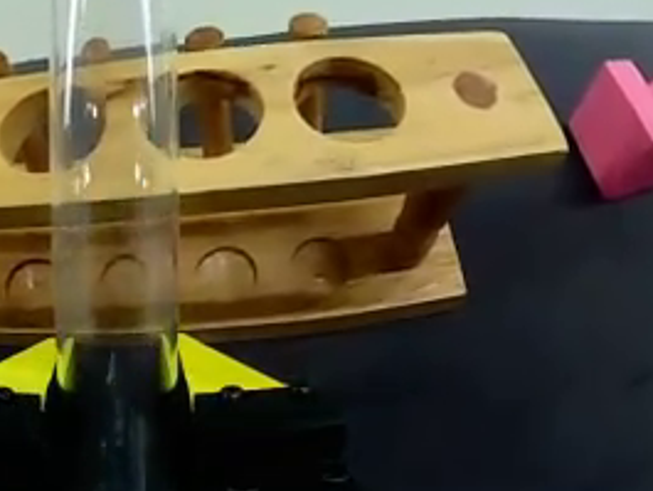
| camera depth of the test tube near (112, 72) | 85 mm |
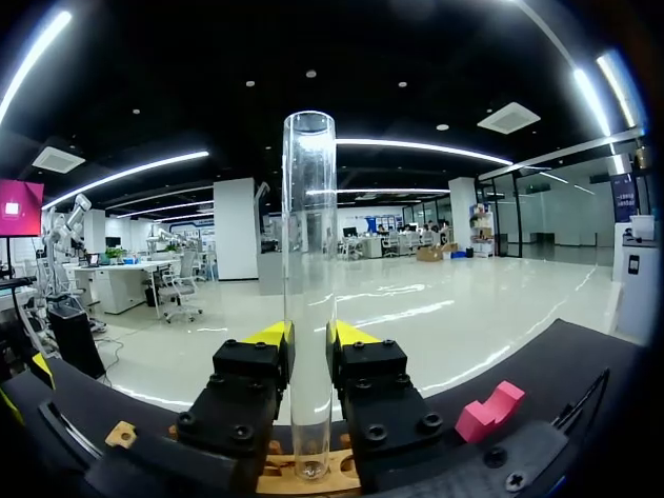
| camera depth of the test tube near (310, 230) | 94 mm |
